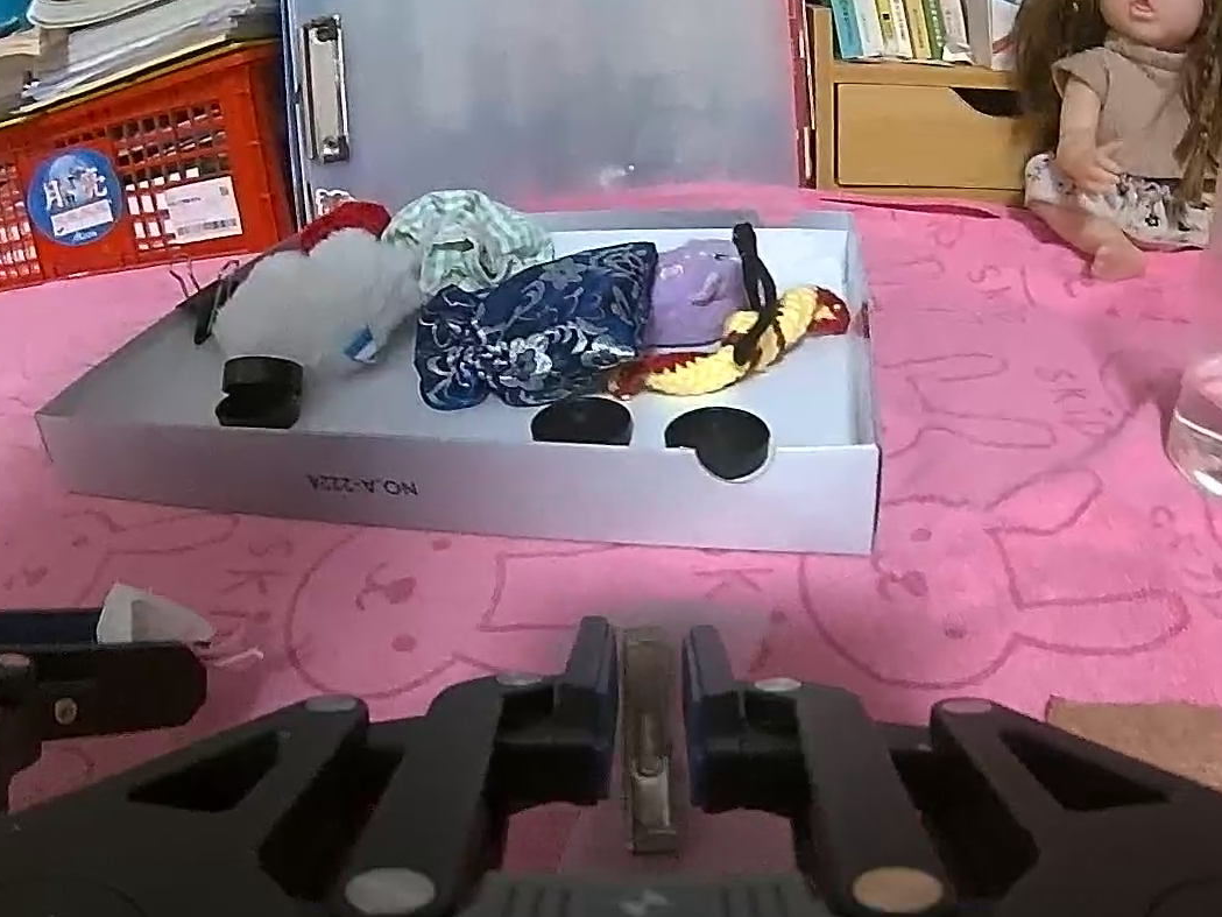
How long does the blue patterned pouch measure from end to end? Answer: 88 mm
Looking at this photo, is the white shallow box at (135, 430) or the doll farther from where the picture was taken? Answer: the doll
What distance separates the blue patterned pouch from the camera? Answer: 299 mm
